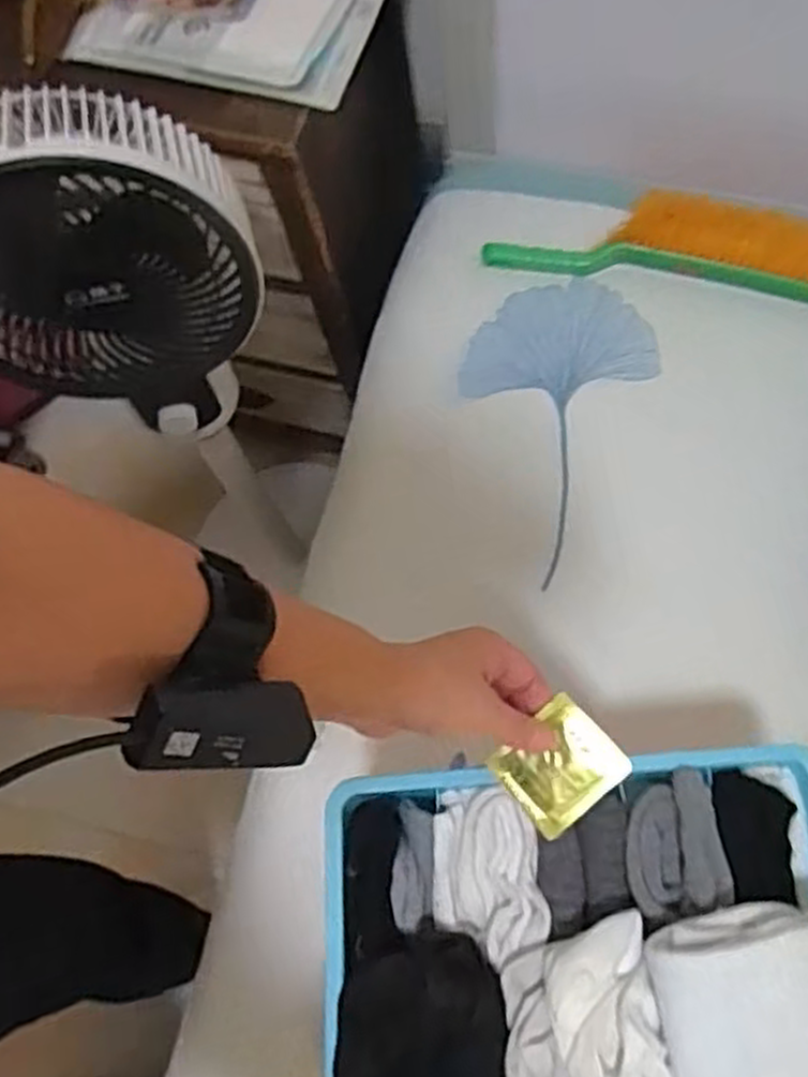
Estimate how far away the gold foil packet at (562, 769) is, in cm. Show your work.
Edge pixels: (523, 811), (608, 735)
Actual span ≈ 6.7 cm
Span in the image = √((608 − 523)² + (811 − 735)²) = 114 px
Focal length ≈ 860 px
Distance = focal length × actual span / span in the image = 860 × 6.7 / 114 = 50.5 cm
